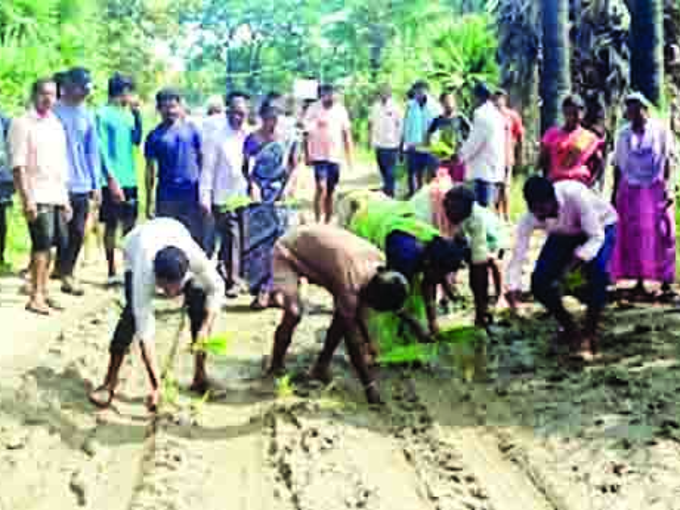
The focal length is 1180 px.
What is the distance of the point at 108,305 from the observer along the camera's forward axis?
10.3m

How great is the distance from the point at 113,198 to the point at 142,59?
22.3 meters

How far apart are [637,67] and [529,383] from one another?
462 centimetres

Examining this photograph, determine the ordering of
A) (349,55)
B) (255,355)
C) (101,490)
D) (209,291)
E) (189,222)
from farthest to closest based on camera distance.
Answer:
(349,55)
(189,222)
(255,355)
(209,291)
(101,490)

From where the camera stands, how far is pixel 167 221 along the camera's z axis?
7275mm

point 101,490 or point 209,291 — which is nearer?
point 101,490

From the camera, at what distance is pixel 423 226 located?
7909 mm

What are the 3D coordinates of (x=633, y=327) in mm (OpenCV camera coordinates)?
(2232, 551, 8960)

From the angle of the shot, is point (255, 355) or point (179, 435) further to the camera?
point (255, 355)

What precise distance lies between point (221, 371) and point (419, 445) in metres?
2.12

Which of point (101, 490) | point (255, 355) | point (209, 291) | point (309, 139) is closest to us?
point (101, 490)

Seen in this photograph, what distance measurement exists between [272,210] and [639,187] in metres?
3.11

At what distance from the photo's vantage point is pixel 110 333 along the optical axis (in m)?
9.32

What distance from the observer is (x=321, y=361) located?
7.83m

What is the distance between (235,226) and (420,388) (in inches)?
128

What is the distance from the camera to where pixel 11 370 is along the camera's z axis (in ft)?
26.5

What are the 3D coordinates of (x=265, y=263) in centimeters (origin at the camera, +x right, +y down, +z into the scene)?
(-64, 8, 1022)

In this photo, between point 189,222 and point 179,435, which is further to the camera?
point 189,222

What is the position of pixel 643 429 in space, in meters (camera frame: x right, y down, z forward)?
(1.73, 1.00, 6.73)

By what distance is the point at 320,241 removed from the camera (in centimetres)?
737

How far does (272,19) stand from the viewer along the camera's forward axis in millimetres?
59230

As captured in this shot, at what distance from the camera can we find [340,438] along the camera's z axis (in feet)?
22.1

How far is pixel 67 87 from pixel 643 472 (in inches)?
252
